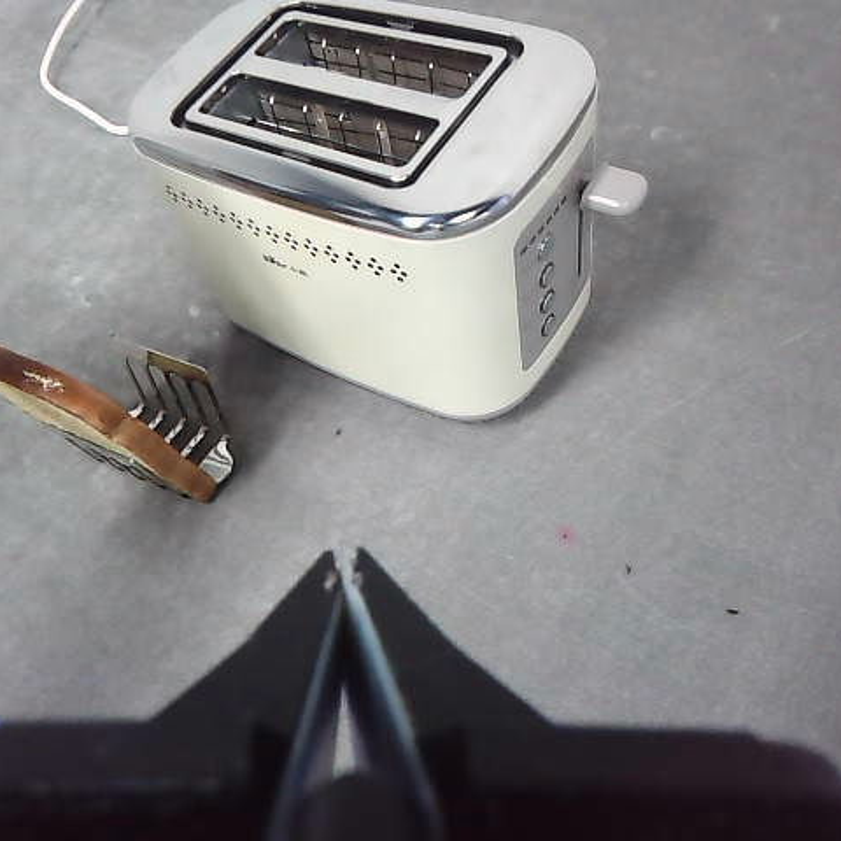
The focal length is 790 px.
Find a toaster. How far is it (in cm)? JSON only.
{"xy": [367, 228], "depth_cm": 37.4}
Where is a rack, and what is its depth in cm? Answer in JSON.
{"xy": [183, 410], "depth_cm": 54.8}
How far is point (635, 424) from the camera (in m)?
0.479
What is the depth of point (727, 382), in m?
0.480
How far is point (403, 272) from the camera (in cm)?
38.5
